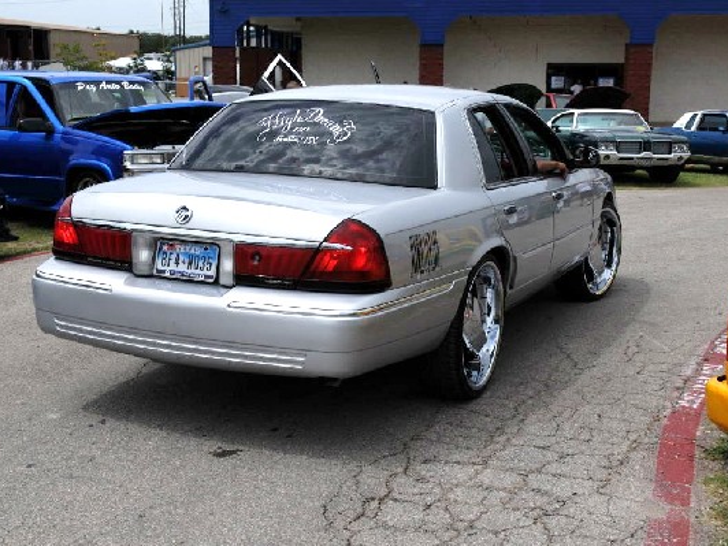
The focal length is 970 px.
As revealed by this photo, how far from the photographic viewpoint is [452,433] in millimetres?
4601

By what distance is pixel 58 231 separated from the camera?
479 cm

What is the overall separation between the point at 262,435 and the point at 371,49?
30.0m

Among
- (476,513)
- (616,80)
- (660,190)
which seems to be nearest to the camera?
(476,513)

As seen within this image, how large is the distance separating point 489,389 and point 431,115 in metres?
1.51

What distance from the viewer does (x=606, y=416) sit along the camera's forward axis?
4.89m

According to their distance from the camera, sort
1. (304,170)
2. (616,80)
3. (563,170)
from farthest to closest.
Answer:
(616,80) → (563,170) → (304,170)

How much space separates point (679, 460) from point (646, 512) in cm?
63

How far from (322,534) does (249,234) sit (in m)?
1.35

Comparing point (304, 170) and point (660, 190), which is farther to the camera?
point (660, 190)

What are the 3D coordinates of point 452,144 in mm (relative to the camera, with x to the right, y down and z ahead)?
(462, -673, 5082)

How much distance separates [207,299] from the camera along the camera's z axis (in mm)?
4226

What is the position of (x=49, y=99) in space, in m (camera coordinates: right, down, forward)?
(-3.57, -1.98, 11.01)

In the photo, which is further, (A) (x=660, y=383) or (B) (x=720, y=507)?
(A) (x=660, y=383)

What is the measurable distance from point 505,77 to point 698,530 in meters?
30.0

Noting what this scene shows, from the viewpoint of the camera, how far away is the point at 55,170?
10.6m

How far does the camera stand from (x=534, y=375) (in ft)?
18.2

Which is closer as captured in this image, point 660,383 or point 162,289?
point 162,289

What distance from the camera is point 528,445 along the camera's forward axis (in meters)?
4.46

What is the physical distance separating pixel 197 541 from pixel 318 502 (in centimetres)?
53

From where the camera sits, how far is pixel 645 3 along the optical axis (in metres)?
28.7

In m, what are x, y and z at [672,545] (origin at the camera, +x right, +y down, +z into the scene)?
(1.11, 0.98, 3.49)

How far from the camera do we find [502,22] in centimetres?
3225
